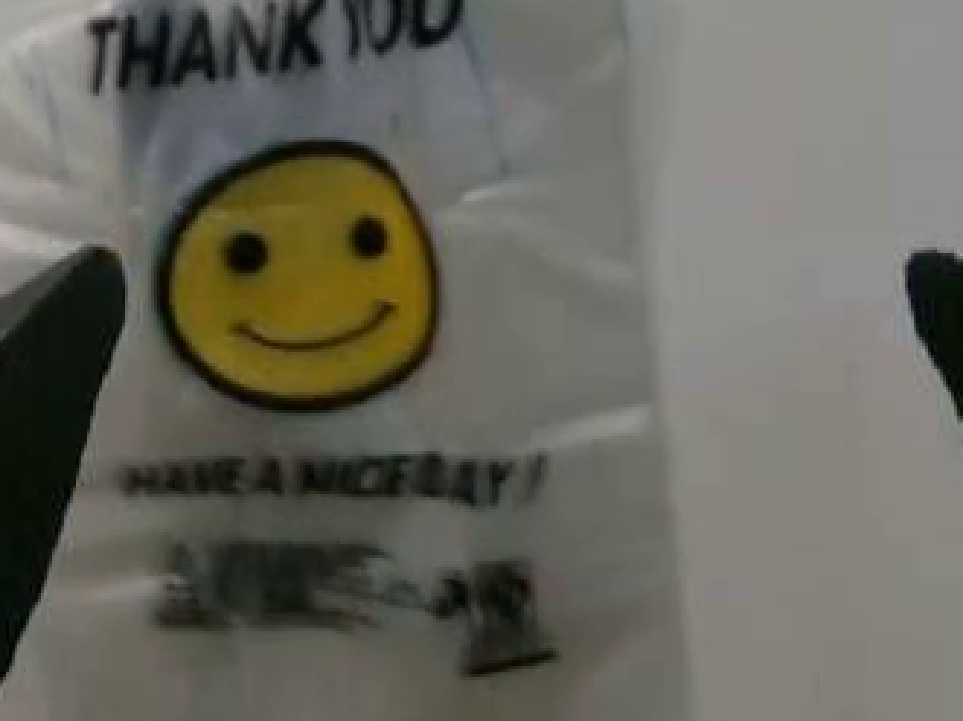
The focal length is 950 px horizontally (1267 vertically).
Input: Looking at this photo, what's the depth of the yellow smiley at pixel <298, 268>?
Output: about 0.414 meters
